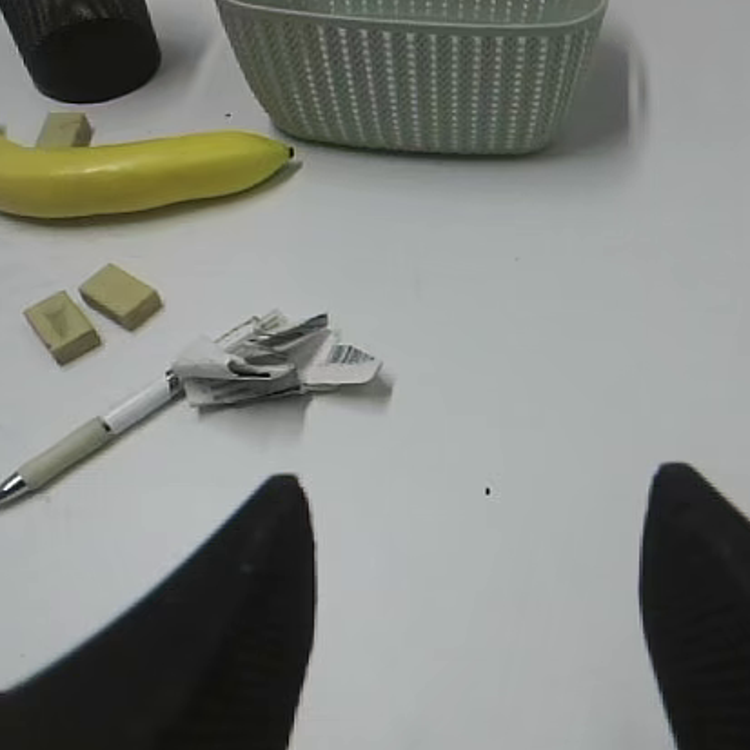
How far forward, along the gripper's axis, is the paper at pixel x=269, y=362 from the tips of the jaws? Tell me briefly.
Approximately 269 millimeters.

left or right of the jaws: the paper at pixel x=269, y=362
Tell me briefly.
The paper at pixel x=269, y=362? left.

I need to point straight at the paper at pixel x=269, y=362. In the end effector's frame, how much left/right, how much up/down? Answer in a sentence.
It's 92 millimeters left and 98 millimeters down in the gripper's frame.

